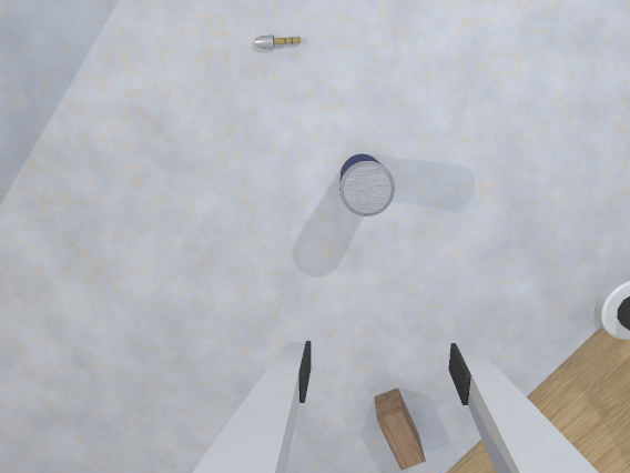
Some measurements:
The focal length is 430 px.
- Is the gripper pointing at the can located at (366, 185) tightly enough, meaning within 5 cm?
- yes
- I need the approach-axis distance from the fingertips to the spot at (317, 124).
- 16.3 in
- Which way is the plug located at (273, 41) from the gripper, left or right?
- left
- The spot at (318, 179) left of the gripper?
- yes
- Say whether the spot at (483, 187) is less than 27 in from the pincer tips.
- yes
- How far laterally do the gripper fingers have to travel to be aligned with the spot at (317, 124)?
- left by 2.1 in
